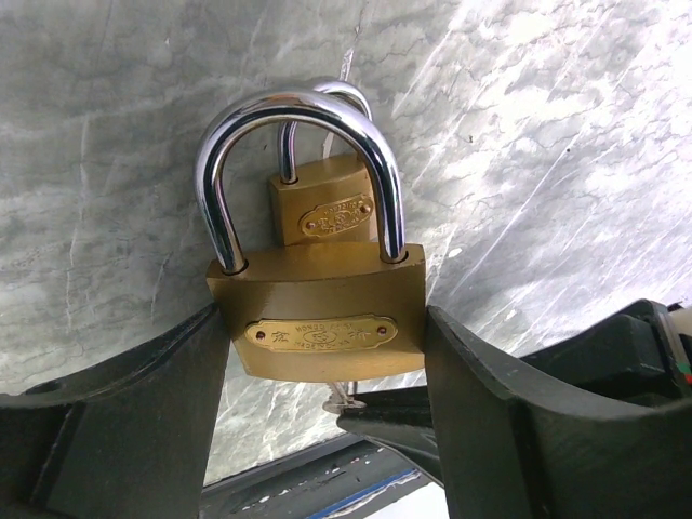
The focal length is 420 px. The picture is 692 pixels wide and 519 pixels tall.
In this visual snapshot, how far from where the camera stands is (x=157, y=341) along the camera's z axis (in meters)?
0.10

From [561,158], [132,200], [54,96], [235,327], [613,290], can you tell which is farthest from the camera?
[613,290]

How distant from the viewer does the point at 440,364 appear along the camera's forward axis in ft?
0.38

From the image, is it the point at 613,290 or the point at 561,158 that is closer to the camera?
the point at 561,158

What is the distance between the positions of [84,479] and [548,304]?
12.27 inches

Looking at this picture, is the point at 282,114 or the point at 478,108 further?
the point at 478,108

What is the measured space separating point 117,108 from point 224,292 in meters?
0.06

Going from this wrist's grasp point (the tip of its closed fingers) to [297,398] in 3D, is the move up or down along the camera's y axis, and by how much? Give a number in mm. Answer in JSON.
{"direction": "down", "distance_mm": 51}

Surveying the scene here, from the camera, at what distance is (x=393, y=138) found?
0.476 ft

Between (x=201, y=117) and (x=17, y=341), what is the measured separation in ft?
0.27

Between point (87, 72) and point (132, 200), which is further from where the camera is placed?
point (132, 200)

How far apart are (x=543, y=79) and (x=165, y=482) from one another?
0.603 feet

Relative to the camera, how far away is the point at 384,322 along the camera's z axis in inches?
5.25

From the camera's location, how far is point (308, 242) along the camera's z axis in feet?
0.45

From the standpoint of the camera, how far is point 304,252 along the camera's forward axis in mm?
134

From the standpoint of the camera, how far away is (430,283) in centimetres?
21.2

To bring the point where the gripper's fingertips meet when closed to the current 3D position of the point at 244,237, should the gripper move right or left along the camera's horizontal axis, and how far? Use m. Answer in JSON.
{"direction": "left", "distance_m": 0.027}

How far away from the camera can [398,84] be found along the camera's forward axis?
134mm

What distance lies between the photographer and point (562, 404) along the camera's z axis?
0.215 ft

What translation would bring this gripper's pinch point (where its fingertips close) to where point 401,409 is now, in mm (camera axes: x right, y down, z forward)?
(30, 43, 25)

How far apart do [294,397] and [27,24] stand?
0.18 m

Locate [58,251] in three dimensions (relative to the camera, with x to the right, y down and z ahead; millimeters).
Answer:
(-75, -3, 111)

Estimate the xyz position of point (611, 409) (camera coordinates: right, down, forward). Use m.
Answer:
(0.039, 0.021, 0.061)

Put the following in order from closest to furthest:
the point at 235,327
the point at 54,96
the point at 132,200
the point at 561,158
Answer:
1. the point at 54,96
2. the point at 132,200
3. the point at 235,327
4. the point at 561,158

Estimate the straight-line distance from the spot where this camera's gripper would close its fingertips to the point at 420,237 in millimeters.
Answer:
61

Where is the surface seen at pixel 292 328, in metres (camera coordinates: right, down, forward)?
(-0.016, 0.021, 0.134)

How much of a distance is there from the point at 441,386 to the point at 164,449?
0.07 m
